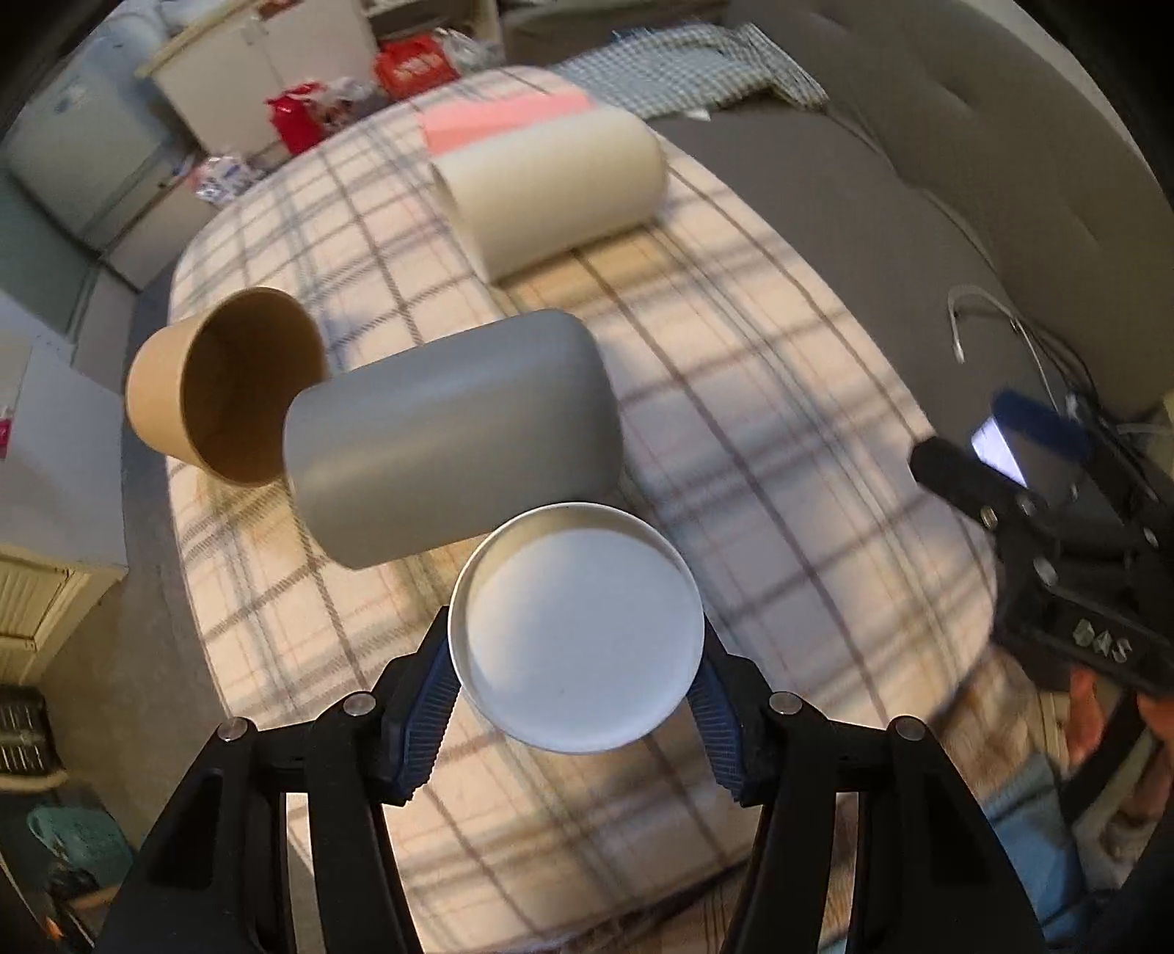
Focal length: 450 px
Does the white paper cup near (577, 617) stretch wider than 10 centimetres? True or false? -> false
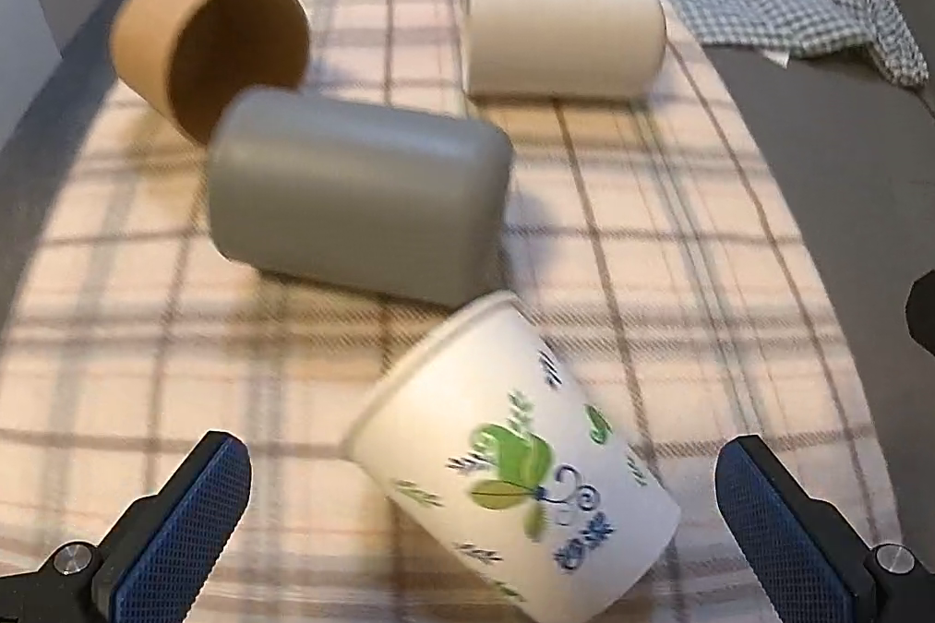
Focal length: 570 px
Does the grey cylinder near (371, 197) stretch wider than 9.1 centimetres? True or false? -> false
